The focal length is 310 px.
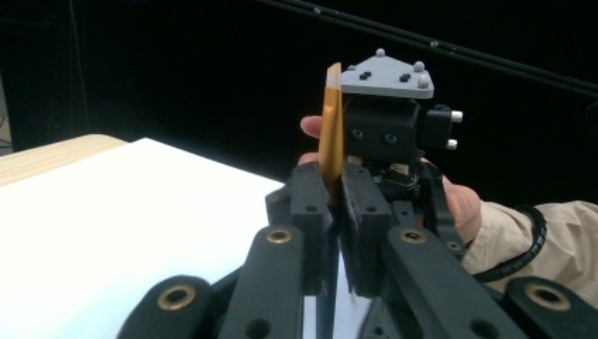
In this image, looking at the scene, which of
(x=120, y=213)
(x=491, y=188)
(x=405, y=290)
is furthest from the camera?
(x=491, y=188)

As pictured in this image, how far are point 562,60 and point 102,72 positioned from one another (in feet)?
5.57

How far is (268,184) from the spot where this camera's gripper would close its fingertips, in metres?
0.42

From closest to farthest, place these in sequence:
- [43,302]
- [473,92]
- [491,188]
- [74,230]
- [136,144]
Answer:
1. [43,302]
2. [74,230]
3. [136,144]
4. [473,92]
5. [491,188]

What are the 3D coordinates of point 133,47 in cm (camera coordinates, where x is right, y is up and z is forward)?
(-69.3, 50.8, 126.6)

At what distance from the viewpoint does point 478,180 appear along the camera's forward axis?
1134 millimetres

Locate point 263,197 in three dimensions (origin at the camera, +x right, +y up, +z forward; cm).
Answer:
(-5.7, -4.4, 48.2)

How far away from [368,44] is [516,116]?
1.843 ft

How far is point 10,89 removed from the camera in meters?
1.03

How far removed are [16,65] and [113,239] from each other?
1.11m

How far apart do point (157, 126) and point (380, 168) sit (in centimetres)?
135.3

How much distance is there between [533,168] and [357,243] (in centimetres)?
129.8

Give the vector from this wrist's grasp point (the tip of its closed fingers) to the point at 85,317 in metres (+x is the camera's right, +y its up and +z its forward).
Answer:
(-0.174, -0.106, 0.120)

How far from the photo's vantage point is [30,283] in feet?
0.81

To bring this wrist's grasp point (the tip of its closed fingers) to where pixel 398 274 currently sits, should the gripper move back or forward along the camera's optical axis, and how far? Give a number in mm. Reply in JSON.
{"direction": "back", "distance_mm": 49}

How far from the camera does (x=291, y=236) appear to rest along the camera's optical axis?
7.1 centimetres

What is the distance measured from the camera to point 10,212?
31.2 cm

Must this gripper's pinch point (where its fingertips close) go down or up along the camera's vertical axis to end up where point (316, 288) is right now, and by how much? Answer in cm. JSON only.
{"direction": "down", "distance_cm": 2.4}

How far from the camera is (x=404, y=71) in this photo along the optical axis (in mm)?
193

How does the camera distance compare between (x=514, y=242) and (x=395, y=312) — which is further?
(x=514, y=242)

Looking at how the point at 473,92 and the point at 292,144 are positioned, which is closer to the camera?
the point at 473,92

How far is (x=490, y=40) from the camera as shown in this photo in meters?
0.98

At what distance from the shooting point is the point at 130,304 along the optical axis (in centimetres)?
25.4

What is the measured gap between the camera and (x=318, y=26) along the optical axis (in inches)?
42.16

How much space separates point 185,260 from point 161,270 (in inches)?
1.01

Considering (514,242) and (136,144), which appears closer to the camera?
(514,242)

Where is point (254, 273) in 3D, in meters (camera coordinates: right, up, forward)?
(-0.009, -0.020, 0.058)
